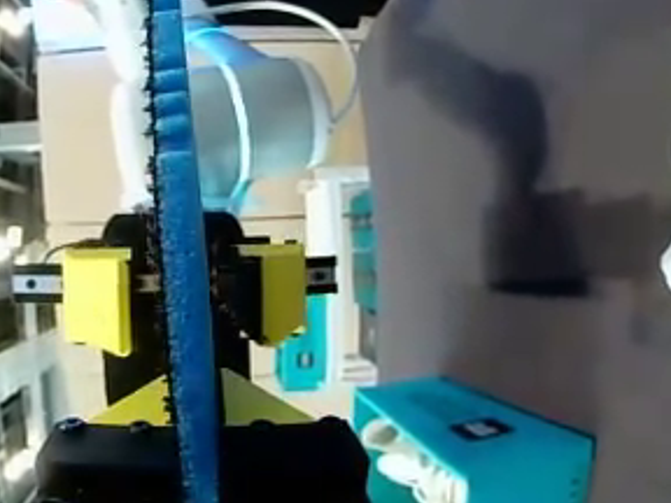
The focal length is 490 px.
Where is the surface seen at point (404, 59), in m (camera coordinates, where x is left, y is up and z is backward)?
(-0.128, 0.317, -0.790)

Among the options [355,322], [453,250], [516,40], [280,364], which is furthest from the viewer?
[355,322]

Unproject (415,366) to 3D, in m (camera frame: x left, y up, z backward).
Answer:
(-0.144, -0.198, -0.832)

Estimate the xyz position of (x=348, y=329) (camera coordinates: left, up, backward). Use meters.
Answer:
(-0.055, -0.293, -1.850)

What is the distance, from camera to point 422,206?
0.789 metres

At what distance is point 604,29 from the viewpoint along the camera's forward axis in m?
0.348

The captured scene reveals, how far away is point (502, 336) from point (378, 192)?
1.628 ft

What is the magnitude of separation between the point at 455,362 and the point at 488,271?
15.7cm

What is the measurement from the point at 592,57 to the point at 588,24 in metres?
0.029

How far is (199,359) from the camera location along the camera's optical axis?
77 millimetres

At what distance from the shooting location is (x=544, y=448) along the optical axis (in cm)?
39.9

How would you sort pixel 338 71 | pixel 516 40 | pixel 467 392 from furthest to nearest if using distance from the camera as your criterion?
pixel 338 71 > pixel 467 392 > pixel 516 40

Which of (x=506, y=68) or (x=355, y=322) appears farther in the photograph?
(x=355, y=322)

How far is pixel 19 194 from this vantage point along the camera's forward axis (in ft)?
19.126

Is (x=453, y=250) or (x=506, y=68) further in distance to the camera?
(x=453, y=250)

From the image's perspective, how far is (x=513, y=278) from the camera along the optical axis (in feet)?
1.779

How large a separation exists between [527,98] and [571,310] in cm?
21.8

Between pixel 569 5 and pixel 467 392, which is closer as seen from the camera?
pixel 569 5

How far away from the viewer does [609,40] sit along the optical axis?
13.66 inches

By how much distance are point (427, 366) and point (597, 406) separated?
0.399m

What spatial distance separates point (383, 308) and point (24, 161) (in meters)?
6.548

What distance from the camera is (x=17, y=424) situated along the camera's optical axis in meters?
5.734

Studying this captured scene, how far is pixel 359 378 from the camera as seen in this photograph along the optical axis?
1827 mm
